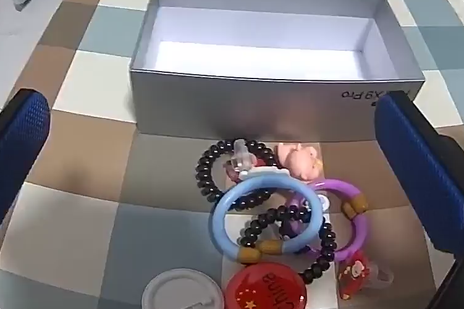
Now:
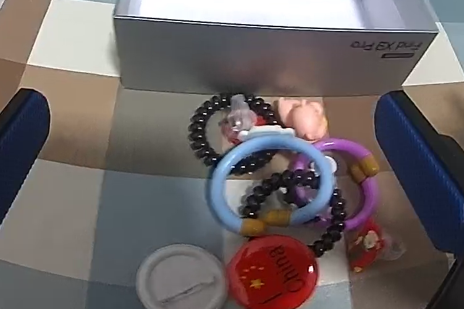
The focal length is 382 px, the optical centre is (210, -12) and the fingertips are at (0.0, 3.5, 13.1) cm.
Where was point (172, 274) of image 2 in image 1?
[174, 294]
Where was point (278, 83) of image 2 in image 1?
[278, 130]
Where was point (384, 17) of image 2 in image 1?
[380, 68]
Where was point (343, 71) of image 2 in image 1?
[337, 119]
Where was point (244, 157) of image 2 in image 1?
[244, 195]
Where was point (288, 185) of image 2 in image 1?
[282, 219]
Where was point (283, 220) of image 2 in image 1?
[276, 249]
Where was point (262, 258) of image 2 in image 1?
[256, 283]
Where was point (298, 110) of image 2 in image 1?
[294, 154]
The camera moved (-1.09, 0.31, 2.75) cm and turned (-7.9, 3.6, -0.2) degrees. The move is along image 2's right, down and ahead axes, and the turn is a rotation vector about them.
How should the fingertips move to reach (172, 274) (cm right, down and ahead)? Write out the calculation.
Match in image 1: (174, 294)
Lens distortion: too large to triangulate
Depth by eye ≈ 13.7 cm
Right of the camera ≈ -1.7 cm
Down from the camera ≈ 13.0 cm
Offset = (right, down, depth) - fingertips = (-1.7, 13.0, 13.7) - (0.0, 3.5, 13.1) = (-1.7, 9.5, 0.6) cm
Between the fingers? no
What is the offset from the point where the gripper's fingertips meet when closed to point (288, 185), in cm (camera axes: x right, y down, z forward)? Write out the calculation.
Match in image 1: (282, 219)
Lens distortion: significant, but it mostly cancels in the depth
With the camera's turn undone = (282, 219) rotated by (7.9, -3.6, 0.2) degrees = (253, 151)
Parallax in x = 253 - 288 = -35 px
Pixels from centre = 253 - 210 = 43 px
Depth = (focal length * move right - pixels from centre * move ahead) / parallax = (382 * (-1.09) - 43 * 2.75) / (-35) = (-416.38 - 118.25) / (-35) = -534.63 / (-35) = 15.3 cm
Right of the camera ≈ 3.5 cm
Down from the camera ≈ 8.9 cm
Offset = (right, down, depth) - fingertips = (3.5, 8.9, 15.3) - (0.0, 3.5, 13.1) = (3.5, 5.4, 2.2) cm
Between the fingers? no
